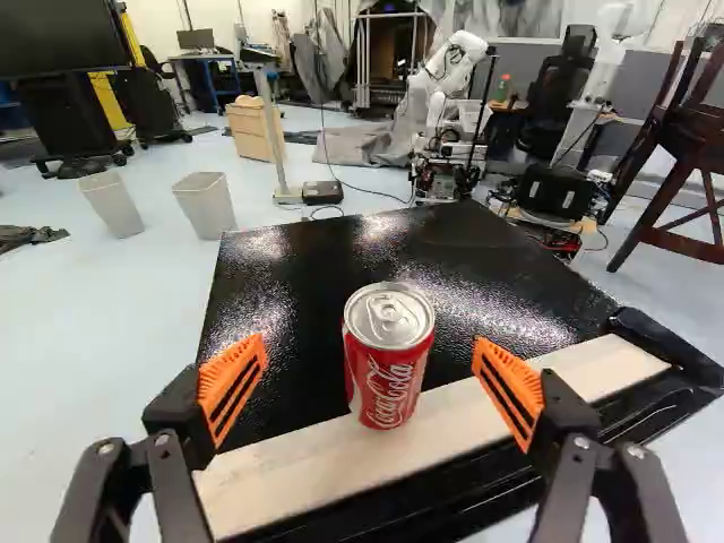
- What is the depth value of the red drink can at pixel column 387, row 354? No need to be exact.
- 6 in or so.
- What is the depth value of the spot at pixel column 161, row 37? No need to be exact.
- 191 in or so.
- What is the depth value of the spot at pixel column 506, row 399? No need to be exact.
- 6 in or so.
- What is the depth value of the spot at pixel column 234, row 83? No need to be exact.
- 216 in or so.
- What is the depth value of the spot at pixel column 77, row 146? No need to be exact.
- 112 in or so.
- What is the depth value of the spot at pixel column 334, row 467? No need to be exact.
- 8 in or so.
